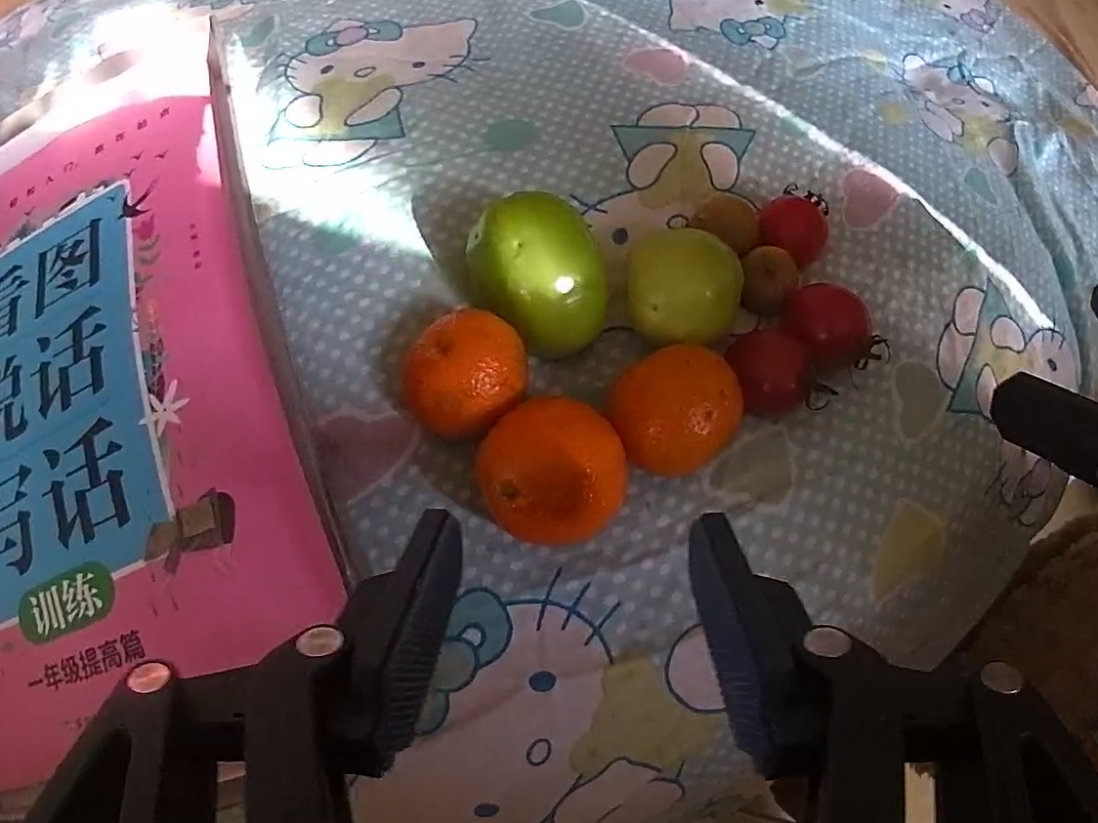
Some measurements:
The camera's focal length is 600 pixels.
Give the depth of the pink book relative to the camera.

0.146 metres or so.

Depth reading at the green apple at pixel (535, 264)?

0.173 metres.

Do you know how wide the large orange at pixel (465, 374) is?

Somewhere near 0.037 metres.

